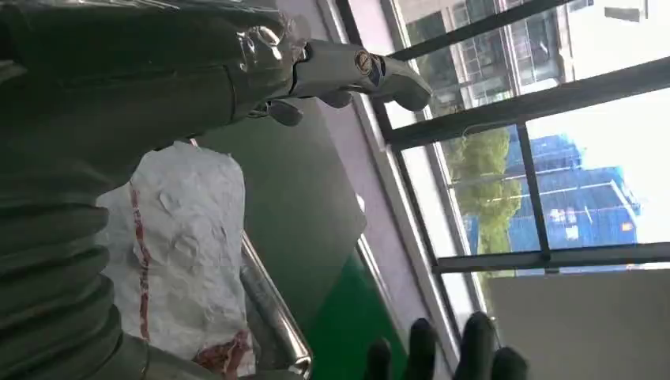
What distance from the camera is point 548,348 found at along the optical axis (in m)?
2.63

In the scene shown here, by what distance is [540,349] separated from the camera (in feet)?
8.74

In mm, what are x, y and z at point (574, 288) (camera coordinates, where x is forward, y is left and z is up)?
(2402, -1676, -699)

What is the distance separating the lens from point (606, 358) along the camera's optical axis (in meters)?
2.47

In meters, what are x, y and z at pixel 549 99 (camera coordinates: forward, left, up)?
(1.992, -1.242, 0.544)

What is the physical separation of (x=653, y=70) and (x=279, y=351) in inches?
90.76

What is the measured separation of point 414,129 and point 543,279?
1465 millimetres

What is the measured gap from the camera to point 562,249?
236.0cm

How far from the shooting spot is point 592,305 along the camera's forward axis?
2.39m

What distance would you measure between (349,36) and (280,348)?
2061mm

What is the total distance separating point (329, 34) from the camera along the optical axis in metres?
2.02

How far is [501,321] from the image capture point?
8.928 feet

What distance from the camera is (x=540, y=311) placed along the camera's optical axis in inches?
100.72

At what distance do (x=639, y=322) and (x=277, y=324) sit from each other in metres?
2.97

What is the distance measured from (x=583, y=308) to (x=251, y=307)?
287.6cm

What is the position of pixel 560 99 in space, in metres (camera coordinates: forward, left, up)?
(1.964, -1.290, 0.537)

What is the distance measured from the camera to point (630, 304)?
2.28 metres

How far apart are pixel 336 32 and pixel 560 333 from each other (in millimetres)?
2702

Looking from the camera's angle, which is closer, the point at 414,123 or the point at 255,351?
the point at 255,351
